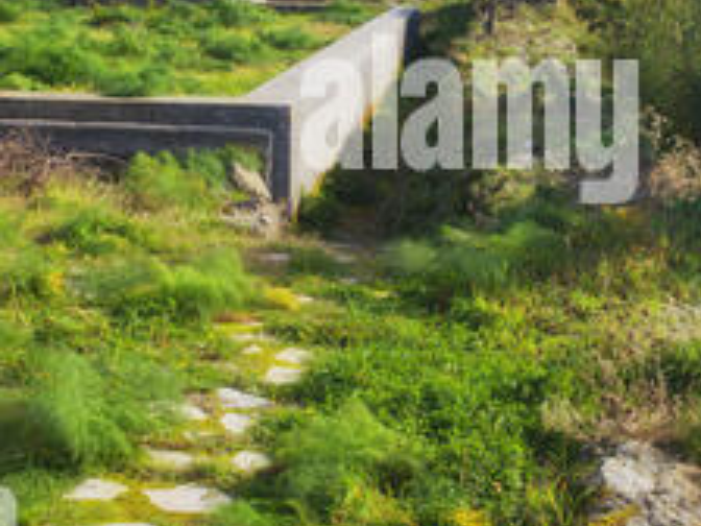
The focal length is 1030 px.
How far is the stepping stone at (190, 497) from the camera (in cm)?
335.8
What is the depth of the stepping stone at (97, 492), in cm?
334.0
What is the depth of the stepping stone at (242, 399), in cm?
417.2
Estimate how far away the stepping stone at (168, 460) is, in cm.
359.8
